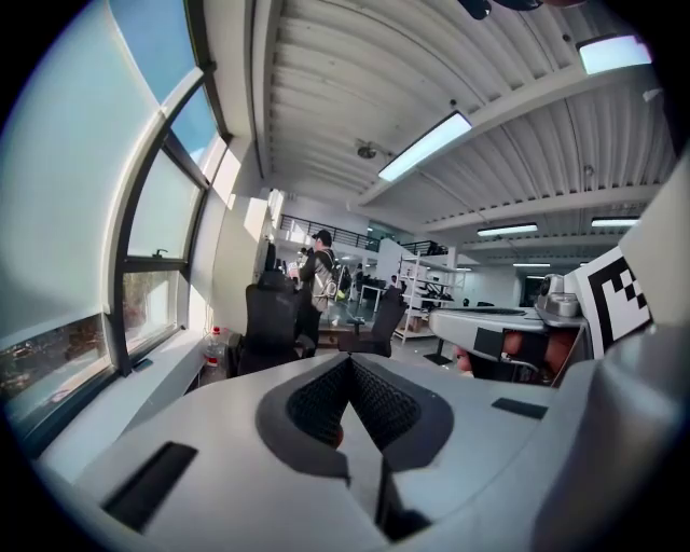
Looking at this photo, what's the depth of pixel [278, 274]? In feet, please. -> 4.7
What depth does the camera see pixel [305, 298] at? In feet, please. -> 5.8
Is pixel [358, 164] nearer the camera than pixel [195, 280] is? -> no
